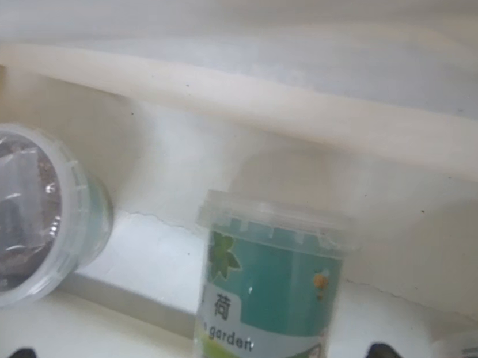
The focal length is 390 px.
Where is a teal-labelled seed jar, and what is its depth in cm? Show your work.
Pixel: (278, 248)
Edges: (201, 290), (332, 315)
Size in the image = sqrt((332 - 201)^2 + (315 - 290)^2) = 133 px
True size ≈ 5.4 cm
Depth = focal length * true size / size in the image = 390 * 5.4 / 133 = 15.8 cm
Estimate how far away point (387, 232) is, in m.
0.202
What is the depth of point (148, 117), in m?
0.229
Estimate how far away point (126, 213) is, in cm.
21.3
